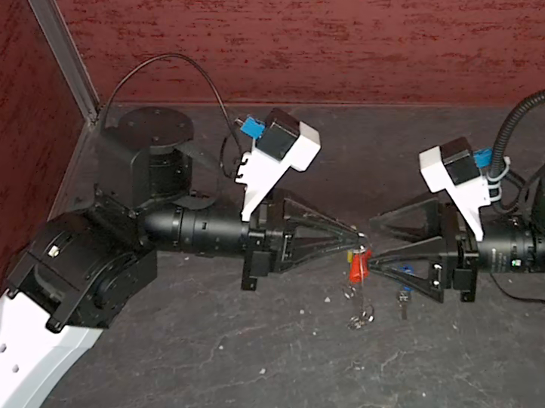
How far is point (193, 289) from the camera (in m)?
0.960
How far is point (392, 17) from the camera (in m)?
1.084
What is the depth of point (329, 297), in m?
0.947
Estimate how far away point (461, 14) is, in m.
1.084
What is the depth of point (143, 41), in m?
1.134
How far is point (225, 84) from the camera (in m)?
1.236
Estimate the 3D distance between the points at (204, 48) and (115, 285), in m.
0.820
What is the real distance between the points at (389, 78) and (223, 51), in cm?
36.6
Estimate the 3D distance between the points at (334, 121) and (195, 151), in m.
0.819
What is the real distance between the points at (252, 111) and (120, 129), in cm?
82.6
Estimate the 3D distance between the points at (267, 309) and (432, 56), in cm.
61.6
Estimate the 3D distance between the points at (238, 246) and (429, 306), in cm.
56.0
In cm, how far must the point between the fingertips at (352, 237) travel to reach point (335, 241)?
1.7
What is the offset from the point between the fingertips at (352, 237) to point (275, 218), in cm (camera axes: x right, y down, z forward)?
-6.7, -2.4, -5.3
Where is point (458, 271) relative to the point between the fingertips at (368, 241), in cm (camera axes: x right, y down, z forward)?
7.7, 1.8, -5.7
